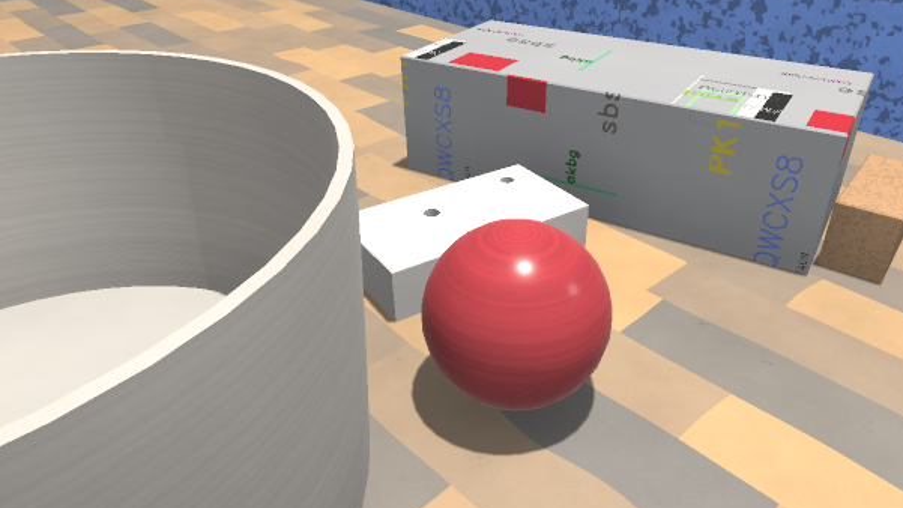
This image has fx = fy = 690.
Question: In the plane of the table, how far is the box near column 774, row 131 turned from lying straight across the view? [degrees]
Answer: Approximately 34 degrees.

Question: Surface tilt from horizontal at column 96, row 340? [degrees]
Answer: Approximately 0 degrees.

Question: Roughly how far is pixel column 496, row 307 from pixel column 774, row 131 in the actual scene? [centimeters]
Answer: Approximately 16.6 cm.

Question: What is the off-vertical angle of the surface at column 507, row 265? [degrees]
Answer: Approximately 64 degrees.

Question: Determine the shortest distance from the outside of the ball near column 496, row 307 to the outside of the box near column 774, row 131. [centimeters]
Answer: Approximately 10.1 cm.

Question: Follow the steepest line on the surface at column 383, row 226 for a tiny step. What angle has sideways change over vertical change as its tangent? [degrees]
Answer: Approximately 90 degrees.

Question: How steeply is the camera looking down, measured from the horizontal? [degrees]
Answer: Approximately 32 degrees.

